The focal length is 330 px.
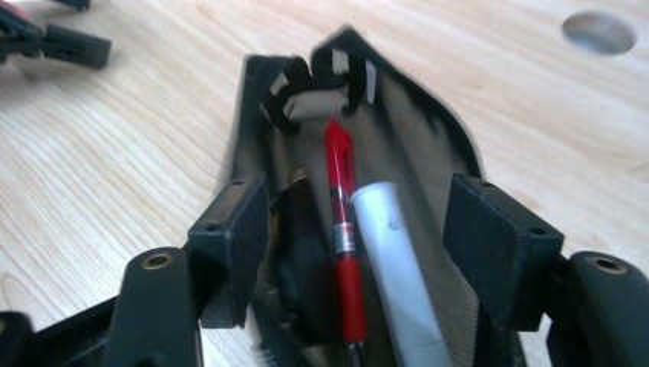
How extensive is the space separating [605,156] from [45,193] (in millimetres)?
352

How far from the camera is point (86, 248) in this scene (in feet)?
0.631

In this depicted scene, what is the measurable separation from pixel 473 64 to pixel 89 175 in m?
0.278

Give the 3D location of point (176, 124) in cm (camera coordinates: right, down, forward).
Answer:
(-10.3, -4.1, 23.3)

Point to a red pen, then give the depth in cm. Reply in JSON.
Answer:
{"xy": [342, 230], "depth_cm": 17.4}

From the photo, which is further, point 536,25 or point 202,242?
point 536,25

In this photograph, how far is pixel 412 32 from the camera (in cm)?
26.4

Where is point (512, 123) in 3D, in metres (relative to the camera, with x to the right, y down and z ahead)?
(0.123, -0.039, 0.217)

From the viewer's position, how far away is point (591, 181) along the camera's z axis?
0.195 metres

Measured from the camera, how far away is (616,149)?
0.204 m

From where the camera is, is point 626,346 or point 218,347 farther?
point 218,347

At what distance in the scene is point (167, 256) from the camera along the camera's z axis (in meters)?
0.066

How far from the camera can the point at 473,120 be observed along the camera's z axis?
22.0 cm

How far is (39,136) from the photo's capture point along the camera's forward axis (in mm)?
234

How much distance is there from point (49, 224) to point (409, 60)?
26.4cm

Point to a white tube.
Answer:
(394, 259)

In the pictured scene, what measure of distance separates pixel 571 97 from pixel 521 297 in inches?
8.52

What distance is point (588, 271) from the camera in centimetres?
6.1

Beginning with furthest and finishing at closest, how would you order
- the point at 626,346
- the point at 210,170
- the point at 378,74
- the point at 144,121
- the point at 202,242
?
the point at 144,121
the point at 210,170
the point at 378,74
the point at 202,242
the point at 626,346
